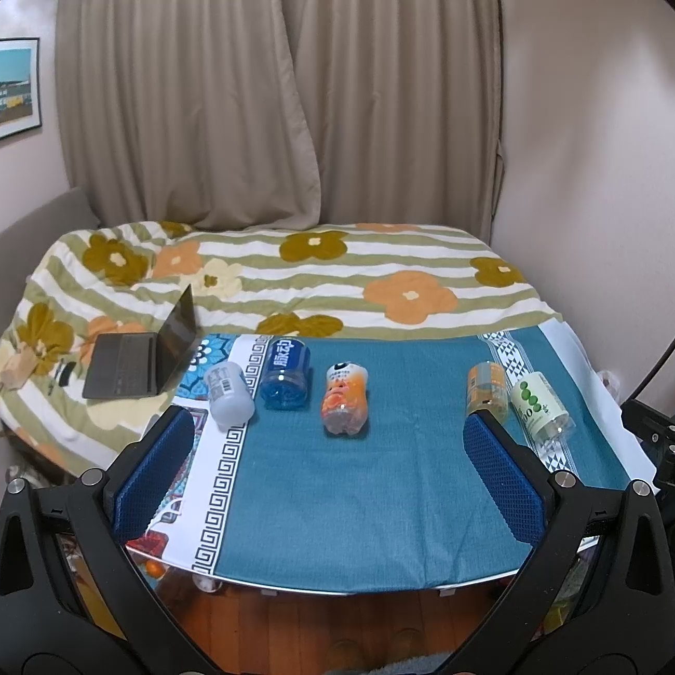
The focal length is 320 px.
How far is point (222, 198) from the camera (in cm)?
138.7
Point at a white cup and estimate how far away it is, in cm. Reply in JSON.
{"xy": [228, 397], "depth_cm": 37.8}
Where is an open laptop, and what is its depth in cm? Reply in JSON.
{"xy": [146, 359], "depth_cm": 78.1}
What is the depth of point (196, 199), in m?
1.436
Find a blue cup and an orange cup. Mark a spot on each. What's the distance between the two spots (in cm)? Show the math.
Blue cup: pixel (285, 372), depth ≈ 40.7 cm
Orange cup: pixel (346, 397), depth ≈ 37.5 cm
Difference in the image plane ≈ 8.2 cm
Depth difference = 40.7 − 37.5 = 3.2 cm
Straight-line distance = √(difference in the image plane² + depth difference²) = √(8.2² + 3.2²) = 8.8 cm
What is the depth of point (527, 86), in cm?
88.7
